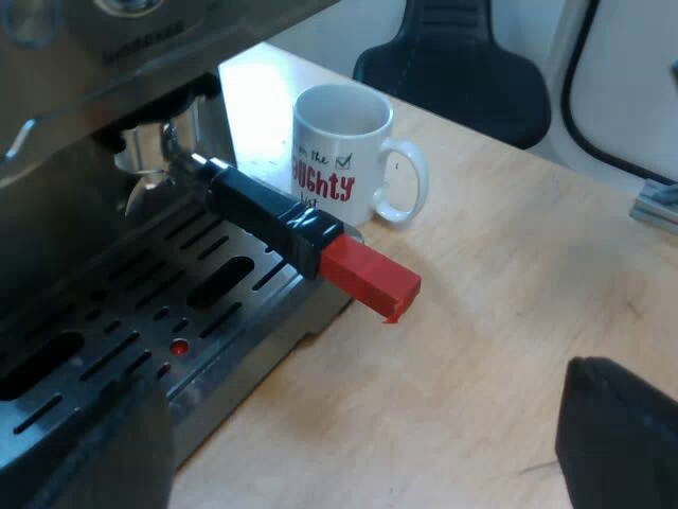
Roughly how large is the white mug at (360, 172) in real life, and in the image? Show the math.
Real span ≈ 11.5 cm
Opposite edges: (360, 86), (360, 224)
Span in the image = 224 − 86 = 138 px
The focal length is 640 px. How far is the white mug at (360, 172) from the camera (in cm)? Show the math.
Depth = focal length × real span ÷ span in the image = 640 × 11.5 ÷ 138 = 53.3 cm
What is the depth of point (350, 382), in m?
0.44
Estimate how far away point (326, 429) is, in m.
0.41
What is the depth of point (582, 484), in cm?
11.1
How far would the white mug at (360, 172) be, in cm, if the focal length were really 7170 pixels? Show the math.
Depth = focal length × real span ÷ span in the image = 7170 × 11.5 ÷ 138 = 597.5 cm
